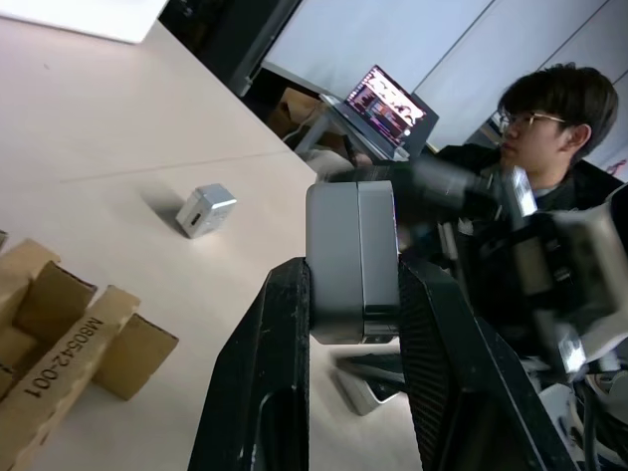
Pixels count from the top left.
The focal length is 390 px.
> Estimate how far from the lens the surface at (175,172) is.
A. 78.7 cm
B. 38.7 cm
B
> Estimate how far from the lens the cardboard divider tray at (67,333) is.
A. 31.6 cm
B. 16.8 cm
B
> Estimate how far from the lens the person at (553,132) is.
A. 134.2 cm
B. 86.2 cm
B
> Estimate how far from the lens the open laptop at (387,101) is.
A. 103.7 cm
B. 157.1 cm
B
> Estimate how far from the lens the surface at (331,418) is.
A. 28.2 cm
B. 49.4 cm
A
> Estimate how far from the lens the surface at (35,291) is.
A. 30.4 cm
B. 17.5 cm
B
